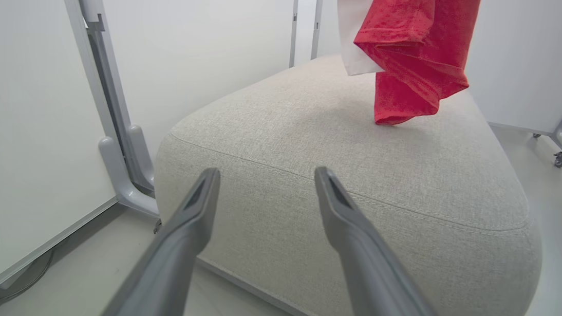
Looking at this photo, is the spot at pixel (379, 256) or the cushion at pixel (409, 148) farther from where the picture was taken? Answer in a sentence.
Answer: Depth comparison of the spot at pixel (379, 256) and the cushion at pixel (409, 148): the farther is the cushion at pixel (409, 148).
closest to cam between the spot at pixel (294, 86) and the spot at pixel (107, 219)? Answer in a sentence.
Answer: Between the spot at pixel (294, 86) and the spot at pixel (107, 219), the one more in the foreground is the spot at pixel (294, 86).
The spot at pixel (264, 287) — depth? Answer in a sentence.
Answer: The spot at pixel (264, 287) has a depth from the camera of 39.8 centimetres.
Is the spot at pixel (405, 75) or the spot at pixel (72, 16) the nearer one? Answer in a sentence.
Answer: Of the spot at pixel (405, 75) and the spot at pixel (72, 16), the camera is closer to the spot at pixel (405, 75).
Compute the depth of the spot at pixel (495, 273) in camera coordinates. Tell me briefly.
Answer: The depth of the spot at pixel (495, 273) is 24.0 centimetres.
Any idea how far the cushion at pixel (409, 148) is from the spot at pixel (405, 75)? Answer in a sentence.
Answer: As the crow flies, the cushion at pixel (409, 148) to the spot at pixel (405, 75) is 9.3 centimetres.
